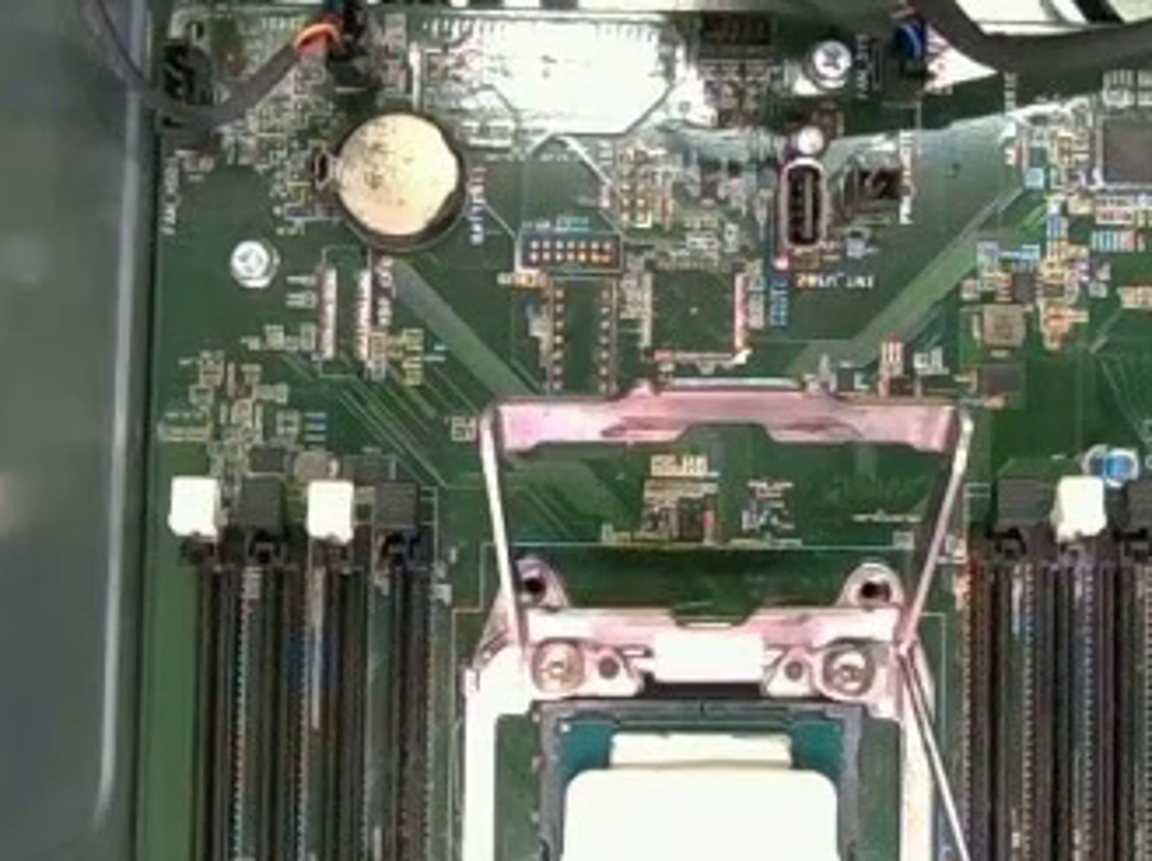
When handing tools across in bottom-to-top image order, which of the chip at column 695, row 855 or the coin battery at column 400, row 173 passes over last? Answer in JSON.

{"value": "the coin battery"}

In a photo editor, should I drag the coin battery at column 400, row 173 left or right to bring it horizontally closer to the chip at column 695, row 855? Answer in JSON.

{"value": "right"}

